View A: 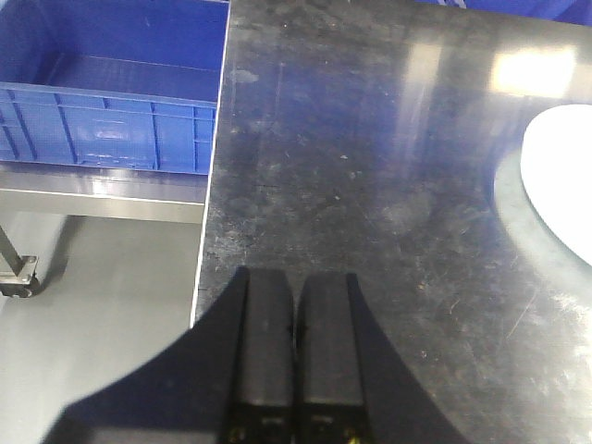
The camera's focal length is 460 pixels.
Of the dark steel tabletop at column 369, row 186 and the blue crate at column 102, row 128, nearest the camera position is the dark steel tabletop.
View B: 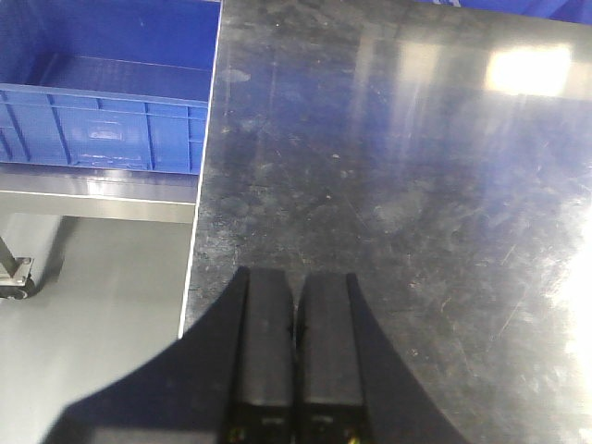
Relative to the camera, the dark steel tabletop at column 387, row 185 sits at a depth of 32.1 cm.
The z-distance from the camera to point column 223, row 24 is 41.7 cm.
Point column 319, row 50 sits 41.5 cm from the camera.
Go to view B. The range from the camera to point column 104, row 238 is 118.2 cm.
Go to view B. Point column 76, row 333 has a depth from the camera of 101.4 cm.
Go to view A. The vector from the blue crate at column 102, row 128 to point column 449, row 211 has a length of 59.1 cm.
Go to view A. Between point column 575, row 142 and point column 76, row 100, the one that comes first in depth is point column 575, row 142.
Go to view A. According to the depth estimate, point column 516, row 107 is 40.3 cm from the camera.
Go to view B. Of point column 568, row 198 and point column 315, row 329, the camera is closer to point column 315, row 329.
